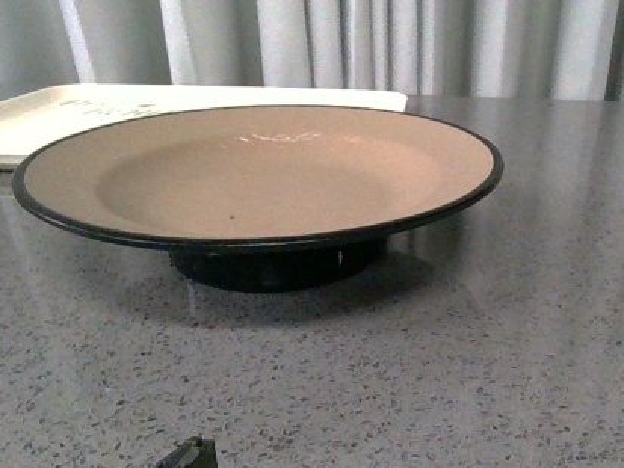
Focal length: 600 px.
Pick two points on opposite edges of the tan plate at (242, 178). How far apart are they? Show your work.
True span ≈ 20.1 cm
Edge pixels: (14, 178), (499, 178)
Apparent span = 499 − 14 = 485 px
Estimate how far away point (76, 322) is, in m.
0.248
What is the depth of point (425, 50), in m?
0.654
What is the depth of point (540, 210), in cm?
36.8
